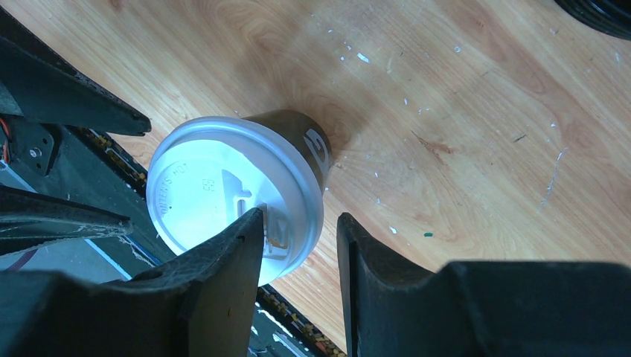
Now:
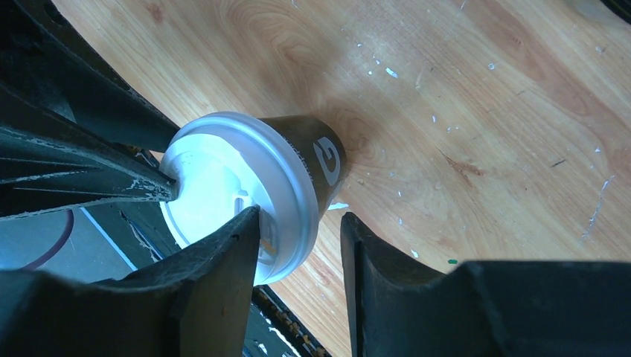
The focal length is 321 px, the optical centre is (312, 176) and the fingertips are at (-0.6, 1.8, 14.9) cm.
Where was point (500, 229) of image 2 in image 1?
[470, 202]
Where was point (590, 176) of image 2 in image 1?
[547, 149]
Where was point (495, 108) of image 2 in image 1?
[461, 89]
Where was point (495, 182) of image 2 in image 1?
[464, 159]
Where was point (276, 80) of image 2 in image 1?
[249, 69]
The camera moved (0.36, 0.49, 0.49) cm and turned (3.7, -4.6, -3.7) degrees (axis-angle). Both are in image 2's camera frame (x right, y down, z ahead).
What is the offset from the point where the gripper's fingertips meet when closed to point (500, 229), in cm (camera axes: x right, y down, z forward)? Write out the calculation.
Match in image 1: (470, 202)
Lens distortion: small
With the camera's turn undone = (470, 202) rotated by (-3.7, 4.6, 3.7) degrees = (502, 236)
Parallax in y = 236 - 229 = 7 px, too small to triangulate
Depth ≈ 19.8 cm
Right of the camera = (x - centre x) * depth / focal length = (500 - 312) * 19.8 / 321 = 11.6 cm
Down from the camera = (y - centre y) * depth / focal length = (229 - 176) * 19.8 / 321 = 3.3 cm
From the fingertips = (right, down, depth) - fingertips = (11.6, 3.3, 19.8) - (-0.6, 1.8, 14.9) = (12.2, 1.5, 4.9) cm
Is that point where the fingertips would close? no
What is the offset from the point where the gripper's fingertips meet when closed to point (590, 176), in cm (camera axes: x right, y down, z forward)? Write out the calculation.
Match in image 1: (547, 149)
Lens distortion: small, but there's too little parallax to triangulate reliably
Depth ≈ 17.0 cm
Right of the camera ≈ 15.0 cm
Down from the camera ≈ 0.0 cm
From the fingertips = (right, down, depth) - fingertips = (15.0, 0.0, 17.0) - (-0.6, 1.8, 14.9) = (15.6, -1.8, 2.1) cm
Is that point where the fingertips would close? no
